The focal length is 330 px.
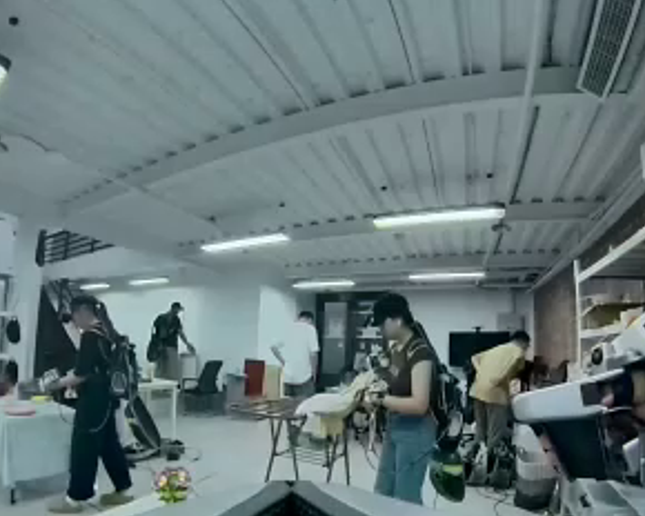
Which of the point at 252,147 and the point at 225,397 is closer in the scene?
the point at 252,147

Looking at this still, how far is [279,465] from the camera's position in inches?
118.58

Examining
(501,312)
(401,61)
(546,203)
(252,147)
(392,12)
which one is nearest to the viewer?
(392,12)

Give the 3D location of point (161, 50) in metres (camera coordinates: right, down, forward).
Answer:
(-0.913, -1.276, 1.752)

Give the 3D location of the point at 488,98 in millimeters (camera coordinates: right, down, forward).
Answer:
(986, -963, 1884)

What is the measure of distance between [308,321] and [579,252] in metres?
3.60

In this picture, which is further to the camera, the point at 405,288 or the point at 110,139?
the point at 405,288

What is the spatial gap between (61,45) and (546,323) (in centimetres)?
646.7

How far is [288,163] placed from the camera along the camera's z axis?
122.65 inches

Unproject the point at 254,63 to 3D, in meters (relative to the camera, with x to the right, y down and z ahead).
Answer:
(-0.391, -1.217, 1.956)

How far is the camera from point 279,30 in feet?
5.66

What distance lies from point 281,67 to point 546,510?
3831mm

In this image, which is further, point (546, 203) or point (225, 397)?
point (225, 397)

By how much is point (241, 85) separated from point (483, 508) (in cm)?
367.2

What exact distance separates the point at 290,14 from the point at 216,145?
4.245 ft

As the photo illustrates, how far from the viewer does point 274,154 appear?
2.97m

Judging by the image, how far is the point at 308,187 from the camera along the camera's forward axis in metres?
3.61

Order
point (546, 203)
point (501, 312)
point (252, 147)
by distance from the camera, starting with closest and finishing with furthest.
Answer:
point (252, 147), point (546, 203), point (501, 312)

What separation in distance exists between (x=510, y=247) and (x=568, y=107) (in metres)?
3.11

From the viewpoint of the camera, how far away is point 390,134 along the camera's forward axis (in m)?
2.66

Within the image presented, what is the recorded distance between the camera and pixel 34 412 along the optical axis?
171.9 cm

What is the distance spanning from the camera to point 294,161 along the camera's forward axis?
310.0cm

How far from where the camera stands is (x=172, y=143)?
2705 millimetres
